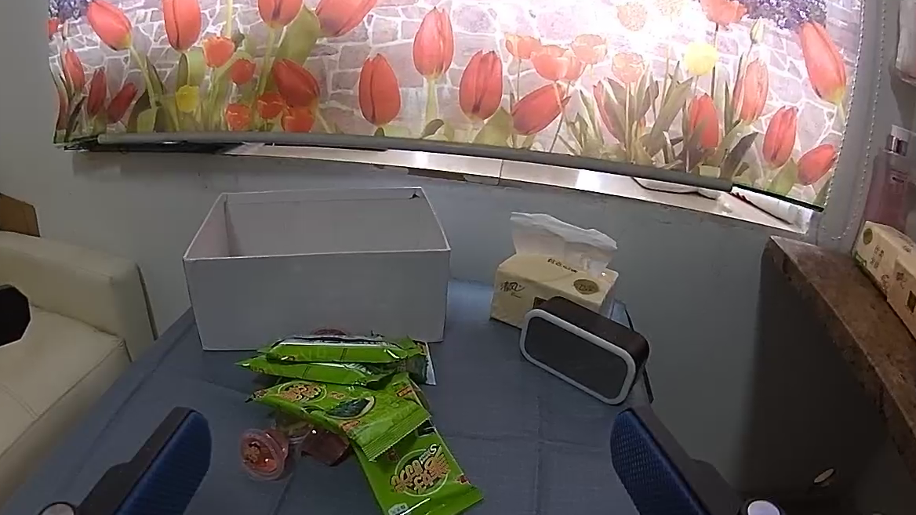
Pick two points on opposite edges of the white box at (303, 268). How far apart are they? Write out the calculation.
Physical size ≈ 28.3 cm
Opposite edges: (185, 273), (449, 263)
Size in pixels = √((449 − 185)² + (273 − 263)²) = 264 px
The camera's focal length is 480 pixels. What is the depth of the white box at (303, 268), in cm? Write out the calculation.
Distance from the camera = focal length × physical size ÷ size in pixels = 480 × 28.3 ÷ 264 = 51.5 cm
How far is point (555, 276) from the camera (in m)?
0.55
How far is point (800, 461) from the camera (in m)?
0.80
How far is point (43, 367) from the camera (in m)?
0.80
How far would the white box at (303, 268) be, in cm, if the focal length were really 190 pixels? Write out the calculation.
Distance from the camera = focal length × physical size ÷ size in pixels = 190 × 28.3 ÷ 264 = 20.4 cm
